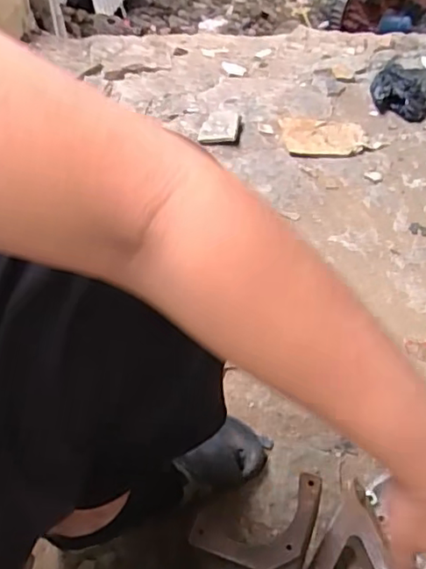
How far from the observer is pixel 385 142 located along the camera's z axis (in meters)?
1.29

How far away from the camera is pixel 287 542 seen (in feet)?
1.92

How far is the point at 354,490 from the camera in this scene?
2.255ft

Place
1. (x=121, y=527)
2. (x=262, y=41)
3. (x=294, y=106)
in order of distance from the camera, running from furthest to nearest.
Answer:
(x=262, y=41) > (x=294, y=106) > (x=121, y=527)

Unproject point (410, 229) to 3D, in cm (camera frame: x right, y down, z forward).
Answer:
(40.1, -11.1, 110.8)

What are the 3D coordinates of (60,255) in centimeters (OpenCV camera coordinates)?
(-7.1, -1.4, 27.8)

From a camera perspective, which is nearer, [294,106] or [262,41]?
[294,106]

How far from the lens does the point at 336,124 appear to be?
1327 mm

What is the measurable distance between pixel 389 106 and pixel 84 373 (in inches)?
45.50

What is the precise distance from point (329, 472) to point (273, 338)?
553 mm

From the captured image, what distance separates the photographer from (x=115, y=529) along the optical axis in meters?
0.69

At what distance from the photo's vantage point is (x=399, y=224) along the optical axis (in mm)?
1117

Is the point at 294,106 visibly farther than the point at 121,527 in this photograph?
Yes

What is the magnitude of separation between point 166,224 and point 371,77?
1.38 m

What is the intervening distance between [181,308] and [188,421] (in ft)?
0.97

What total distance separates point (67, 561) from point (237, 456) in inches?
9.71

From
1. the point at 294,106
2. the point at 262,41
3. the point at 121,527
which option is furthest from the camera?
the point at 262,41

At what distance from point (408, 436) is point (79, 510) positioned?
0.42m

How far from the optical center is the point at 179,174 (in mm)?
267

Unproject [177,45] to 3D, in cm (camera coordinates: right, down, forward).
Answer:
(-9.3, -67.2, 161.7)

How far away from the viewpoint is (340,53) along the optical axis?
1.58 metres

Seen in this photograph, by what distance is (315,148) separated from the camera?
4.145 ft
